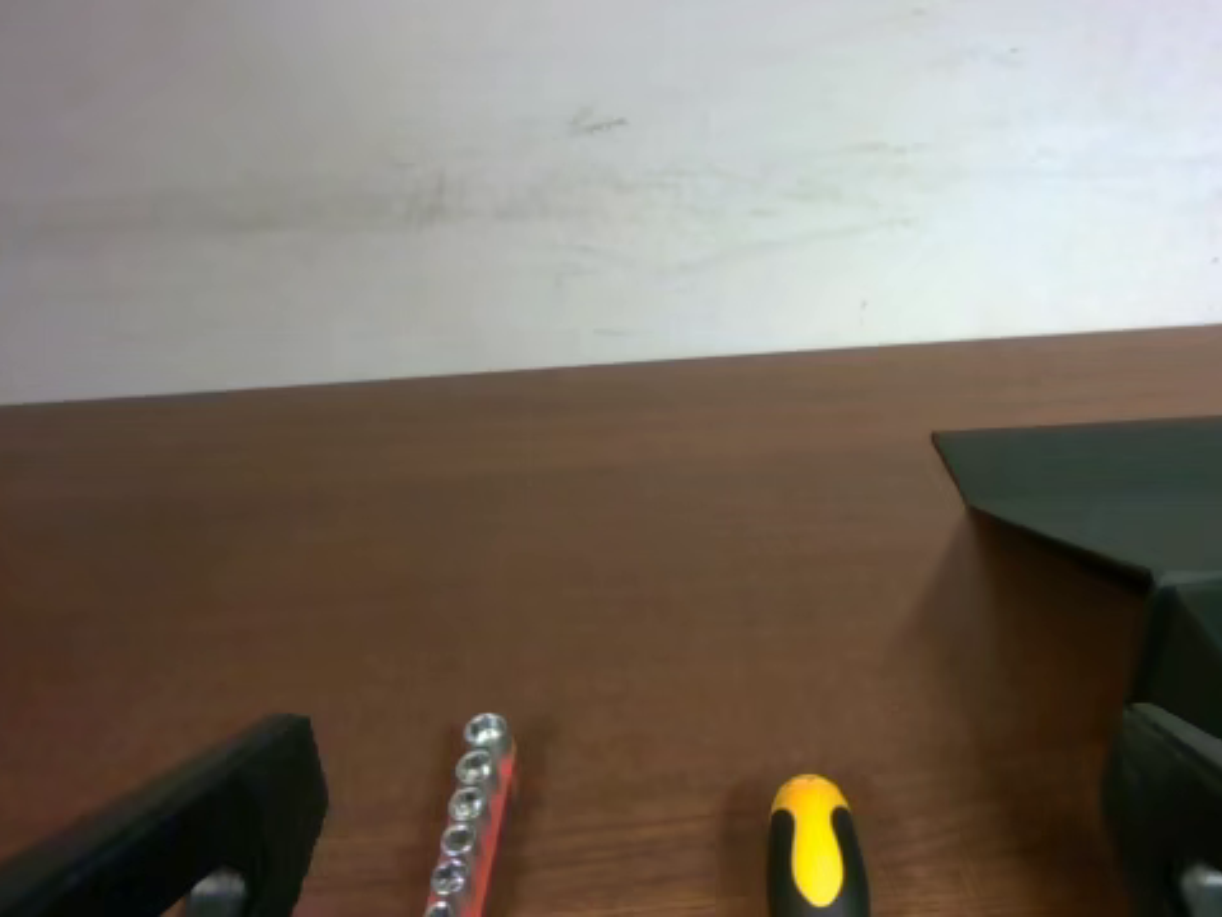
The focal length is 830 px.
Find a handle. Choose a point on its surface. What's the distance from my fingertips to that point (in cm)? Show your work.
Where the fingertips would meet: at (709, 753), depth ≈ 9.5 cm
Handle: at (813, 854), depth ≈ 23.4 cm
Forward = object depth − fingertip depth = 23.4 − 9.5 = 13.9 cm
Right of the fingertips ≈ 2.8 cm
Down from the fingertips ≈ 7.8 cm
Straight-line distance = √(forward² + right² + down²) = √(13.9² + 2.8² + 7.8²) = 16.2 cm
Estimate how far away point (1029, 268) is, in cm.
59.7
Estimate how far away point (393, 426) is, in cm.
53.6
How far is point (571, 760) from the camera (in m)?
0.304
